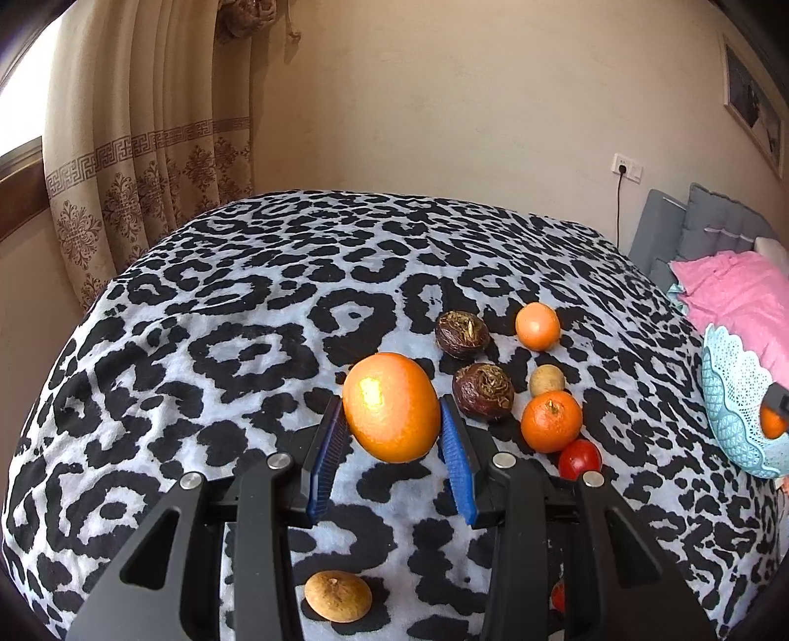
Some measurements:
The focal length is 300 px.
A grasp on the orange fruit at (390, 401) requires a jaw opening of about 34mm.
Along the camera's viewing axis, the brown fruit at (483, 390) is 174mm out.
distance from the brown fruit at (483, 390) to the orange fruit at (390, 401) is roughly 92mm
